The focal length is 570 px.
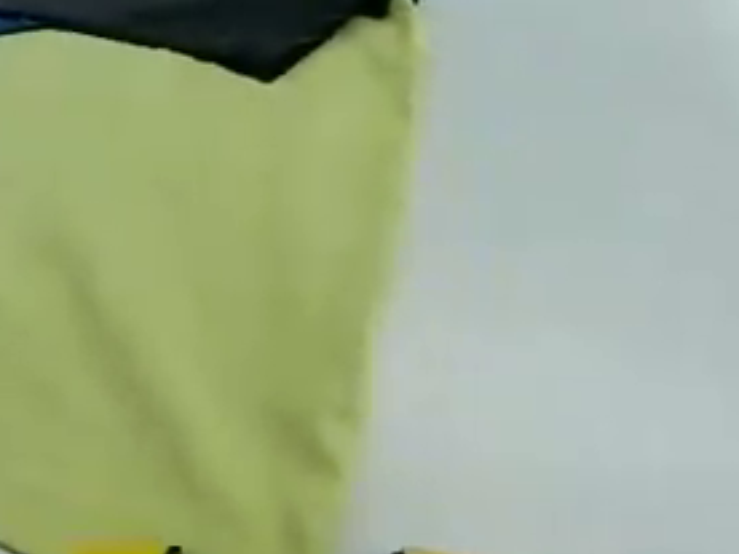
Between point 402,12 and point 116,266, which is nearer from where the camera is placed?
point 116,266

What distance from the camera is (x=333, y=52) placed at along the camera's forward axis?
0.695ft

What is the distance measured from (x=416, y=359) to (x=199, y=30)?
16.5 centimetres

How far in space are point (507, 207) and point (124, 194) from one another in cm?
12.3

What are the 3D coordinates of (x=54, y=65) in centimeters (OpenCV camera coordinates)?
(-13.2, -9.4, 20.4)

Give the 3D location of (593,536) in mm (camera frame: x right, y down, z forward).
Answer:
(59, 64, 124)

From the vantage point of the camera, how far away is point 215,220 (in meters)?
0.16

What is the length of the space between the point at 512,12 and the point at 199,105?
0.511ft

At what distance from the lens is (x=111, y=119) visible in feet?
0.61

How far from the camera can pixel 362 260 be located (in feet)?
0.53

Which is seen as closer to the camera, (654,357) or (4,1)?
(654,357)

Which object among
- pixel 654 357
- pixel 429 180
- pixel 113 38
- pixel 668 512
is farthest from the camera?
pixel 113 38

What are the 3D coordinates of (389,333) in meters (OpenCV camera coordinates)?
(0.005, 0.015, 0.149)

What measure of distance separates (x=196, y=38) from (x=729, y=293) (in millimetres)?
225

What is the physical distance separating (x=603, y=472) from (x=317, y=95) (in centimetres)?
15.5

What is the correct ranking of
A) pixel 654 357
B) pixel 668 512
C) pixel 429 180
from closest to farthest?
1. pixel 668 512
2. pixel 654 357
3. pixel 429 180

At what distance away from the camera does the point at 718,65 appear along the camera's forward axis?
0.25 metres

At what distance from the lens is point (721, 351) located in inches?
6.11

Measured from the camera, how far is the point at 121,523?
0.12m

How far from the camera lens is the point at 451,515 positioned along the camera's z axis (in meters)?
0.12

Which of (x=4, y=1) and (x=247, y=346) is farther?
(x=4, y=1)

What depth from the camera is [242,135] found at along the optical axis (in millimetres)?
184
